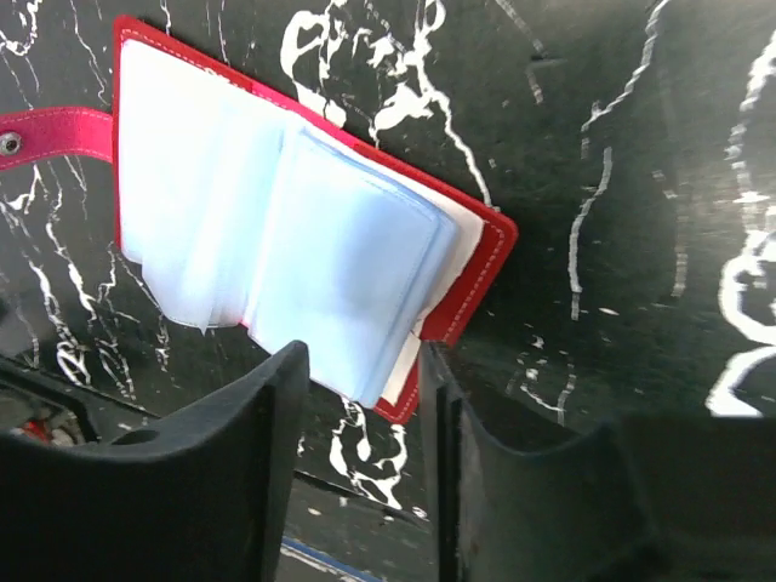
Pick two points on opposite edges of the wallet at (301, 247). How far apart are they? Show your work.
Actual size ≈ 17.8 cm
Edge pixels: (49, 110), (459, 333)
Size in pixels = √((459 − 49)² + (333 − 110)²) = 467 px
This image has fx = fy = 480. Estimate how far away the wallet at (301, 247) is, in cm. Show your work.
Distance from the camera = focal length × actual size ÷ size in pixels = 480 × 17.8 ÷ 467 = 18.3 cm
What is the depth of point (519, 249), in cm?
15.1
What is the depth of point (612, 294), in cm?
14.6
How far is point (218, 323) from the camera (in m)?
0.21
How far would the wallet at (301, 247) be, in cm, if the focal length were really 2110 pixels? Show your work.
Distance from the camera = focal length × actual size ÷ size in pixels = 2110 × 17.8 ÷ 467 = 80.4 cm
